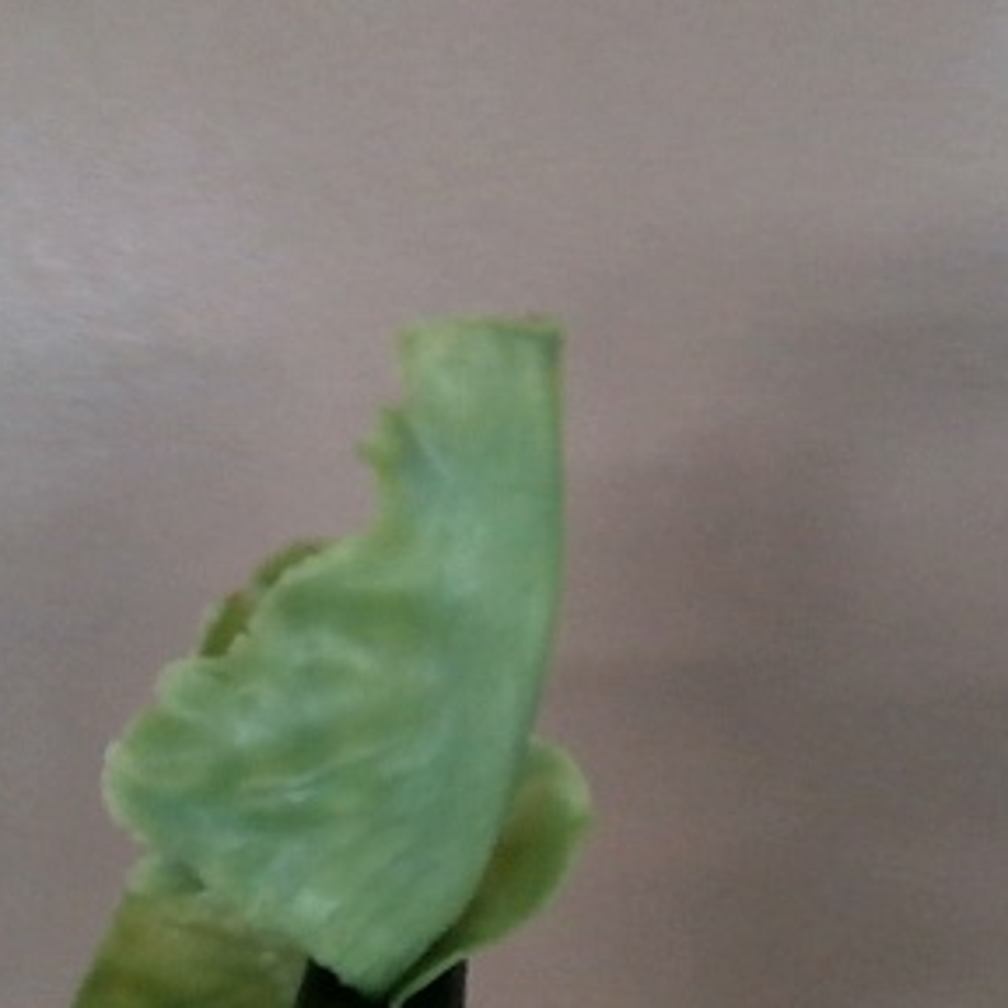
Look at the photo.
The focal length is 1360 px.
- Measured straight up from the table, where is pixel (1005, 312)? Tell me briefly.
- Its height is 0.0 inches.
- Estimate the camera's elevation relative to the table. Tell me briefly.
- The camera is at 10.1 inches.
